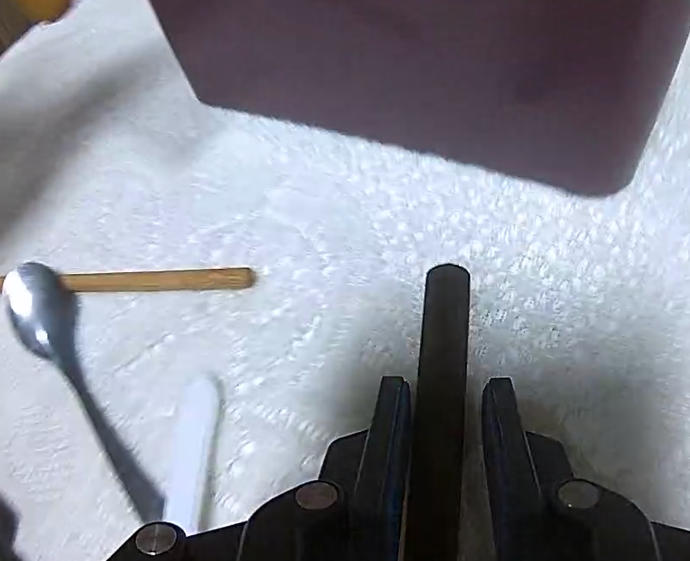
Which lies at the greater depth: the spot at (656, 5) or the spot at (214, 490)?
The spot at (214, 490).
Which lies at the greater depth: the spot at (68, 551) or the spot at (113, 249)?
The spot at (113, 249).
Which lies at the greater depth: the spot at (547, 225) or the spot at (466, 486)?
The spot at (547, 225).
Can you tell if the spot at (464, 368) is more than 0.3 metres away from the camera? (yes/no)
No.
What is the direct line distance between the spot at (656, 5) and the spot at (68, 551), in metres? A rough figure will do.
Approximately 0.21 metres.
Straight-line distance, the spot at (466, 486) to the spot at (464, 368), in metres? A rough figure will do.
Approximately 0.03 metres.
